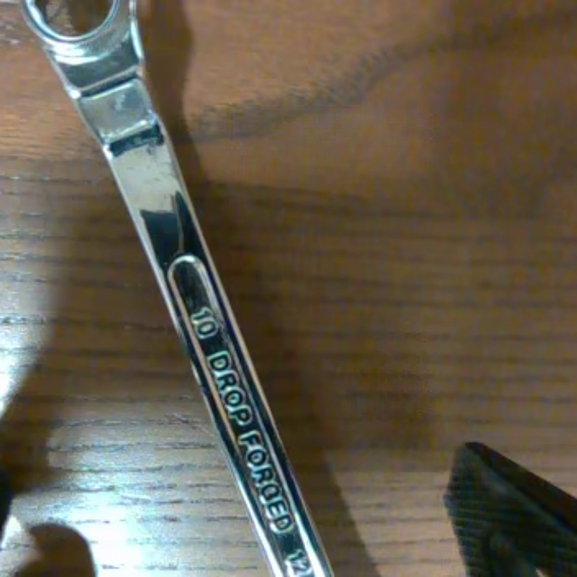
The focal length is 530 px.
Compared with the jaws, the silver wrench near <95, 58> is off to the left.
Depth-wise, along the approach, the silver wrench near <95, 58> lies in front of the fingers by 1.5 cm.
